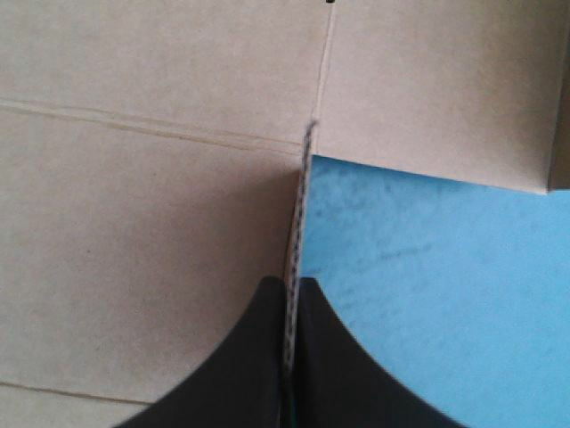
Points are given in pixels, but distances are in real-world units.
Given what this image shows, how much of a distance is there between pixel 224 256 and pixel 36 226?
79mm

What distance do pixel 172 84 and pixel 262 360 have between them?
14.2cm

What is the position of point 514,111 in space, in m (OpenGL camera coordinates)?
(0.109, 0.038, -0.210)

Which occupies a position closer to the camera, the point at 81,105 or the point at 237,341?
the point at 237,341

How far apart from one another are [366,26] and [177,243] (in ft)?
0.42

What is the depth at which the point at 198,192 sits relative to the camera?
193 millimetres

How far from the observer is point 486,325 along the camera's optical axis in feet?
0.71

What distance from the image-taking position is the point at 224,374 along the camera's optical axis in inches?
2.92

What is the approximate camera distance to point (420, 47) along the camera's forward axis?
204mm

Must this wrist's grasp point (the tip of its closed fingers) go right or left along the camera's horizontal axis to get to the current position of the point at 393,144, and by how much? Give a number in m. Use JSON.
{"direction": "right", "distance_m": 0.049}

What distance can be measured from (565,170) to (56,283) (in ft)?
0.76

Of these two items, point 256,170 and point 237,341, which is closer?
point 237,341

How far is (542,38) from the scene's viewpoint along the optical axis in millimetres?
211

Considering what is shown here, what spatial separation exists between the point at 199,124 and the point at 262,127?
0.091 ft

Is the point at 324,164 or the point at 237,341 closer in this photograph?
the point at 237,341

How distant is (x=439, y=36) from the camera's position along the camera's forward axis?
0.671ft

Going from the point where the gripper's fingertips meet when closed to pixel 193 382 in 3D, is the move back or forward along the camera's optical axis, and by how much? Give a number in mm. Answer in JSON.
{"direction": "back", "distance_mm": 51}

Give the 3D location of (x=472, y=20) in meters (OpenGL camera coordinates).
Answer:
(0.088, 0.081, -0.207)

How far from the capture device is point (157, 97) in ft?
0.62

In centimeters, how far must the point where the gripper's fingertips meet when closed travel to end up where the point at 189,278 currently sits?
8.4

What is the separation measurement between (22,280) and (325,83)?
15.5 cm

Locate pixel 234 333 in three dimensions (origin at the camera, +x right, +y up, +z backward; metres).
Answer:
(-0.010, -0.028, -0.089)

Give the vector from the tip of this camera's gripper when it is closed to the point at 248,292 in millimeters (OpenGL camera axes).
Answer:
(-17, -12, -74)

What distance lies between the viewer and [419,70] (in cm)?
20.4

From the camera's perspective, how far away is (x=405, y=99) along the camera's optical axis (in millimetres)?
203
